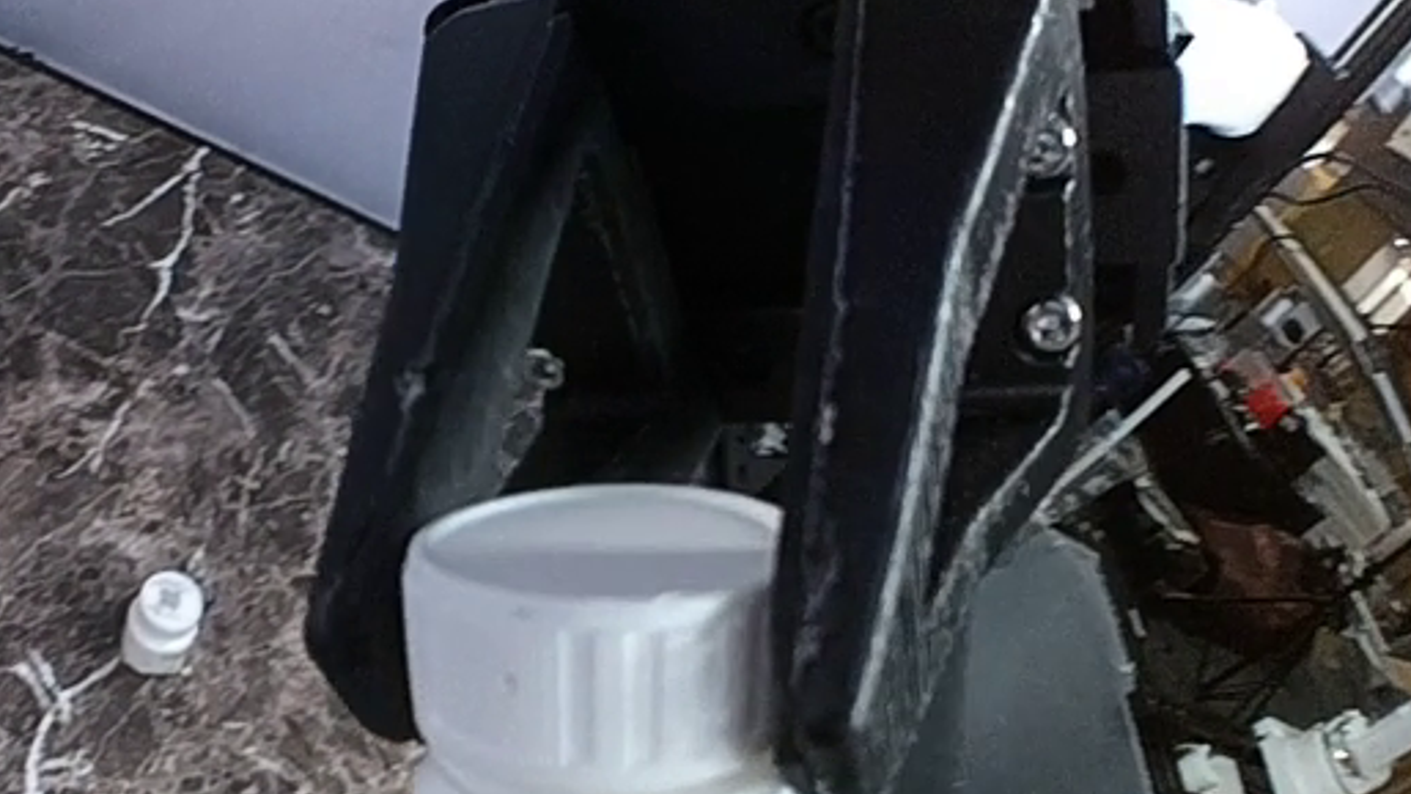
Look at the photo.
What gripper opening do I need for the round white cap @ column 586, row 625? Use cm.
The round white cap @ column 586, row 625: about 2.6 cm.
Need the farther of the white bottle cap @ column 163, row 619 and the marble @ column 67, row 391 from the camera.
The farther one is the marble.
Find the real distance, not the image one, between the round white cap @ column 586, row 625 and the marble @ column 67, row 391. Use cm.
I'd say 45.5 cm.
